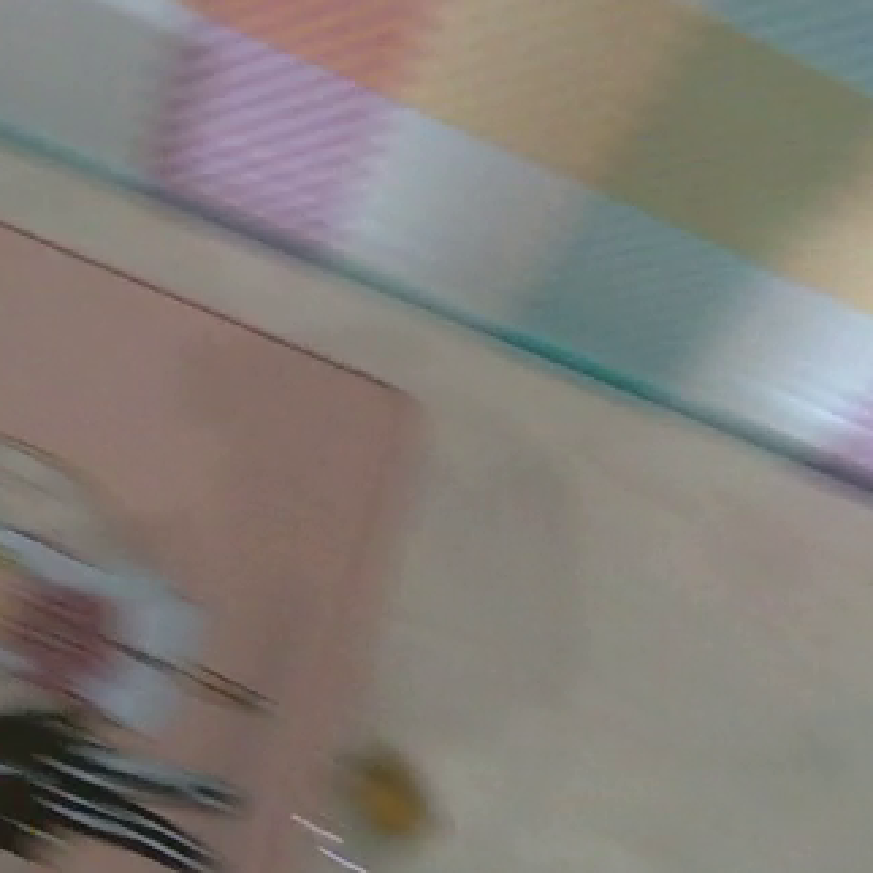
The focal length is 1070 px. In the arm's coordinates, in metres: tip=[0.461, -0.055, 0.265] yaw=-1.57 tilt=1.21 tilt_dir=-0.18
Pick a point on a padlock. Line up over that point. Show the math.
Padlock: pixel (378, 790)
Spot straight below the gripper: below the image
Gap right in the image: about 0.064 m
Gap up in the image: about 0.094 m
Image right, in the arm's axes = (cos(yaw), sin(yaw)) = (cos(-1.57), sin(-1.57)) = (0.001, -1.000)
Image up, in the arm's axes = (-sin(yaw), cos(yaw)) = (1.000, 0.001)
Move = gap right * image right + gap up * image up = 0.064 * (0.001, -1.000) + 0.094 * (1.000, 0.001) = (0.094, -0.064) m
Target = tip + move = (0.461, -0.055) + (0.094, -0.064) = (0.555, -0.119) m
Distance to move = sqrt(0.094^2 + (-0.064)^2) = 0.114 m
Lined up before moving (within 0.02 m)? 0.114 >= 0.02, so no
